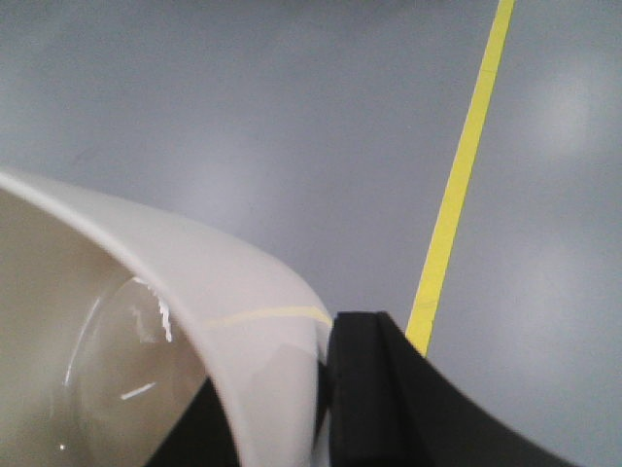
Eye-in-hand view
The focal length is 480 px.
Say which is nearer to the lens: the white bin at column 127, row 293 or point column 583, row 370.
The white bin at column 127, row 293

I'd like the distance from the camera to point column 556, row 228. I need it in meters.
About 1.246 meters

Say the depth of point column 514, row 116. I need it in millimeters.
About 1469 millimeters

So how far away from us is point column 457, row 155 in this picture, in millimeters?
About 1401 millimeters

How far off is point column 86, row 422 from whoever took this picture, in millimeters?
About 169 millimeters

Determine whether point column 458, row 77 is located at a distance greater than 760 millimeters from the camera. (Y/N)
Y

